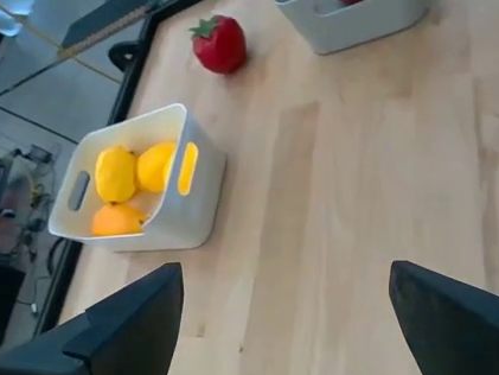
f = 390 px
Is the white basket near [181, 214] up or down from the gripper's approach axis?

Down.

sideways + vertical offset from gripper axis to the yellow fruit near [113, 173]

Left: 6.6 inches / down: 1.9 inches.

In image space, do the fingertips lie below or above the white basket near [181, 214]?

Below.

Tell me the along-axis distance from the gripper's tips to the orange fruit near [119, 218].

12.3 inches.

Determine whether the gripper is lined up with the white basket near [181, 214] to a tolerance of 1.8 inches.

No.

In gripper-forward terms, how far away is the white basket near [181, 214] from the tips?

10.1 inches.

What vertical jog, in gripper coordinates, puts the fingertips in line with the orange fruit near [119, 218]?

Down: 3.7 inches.

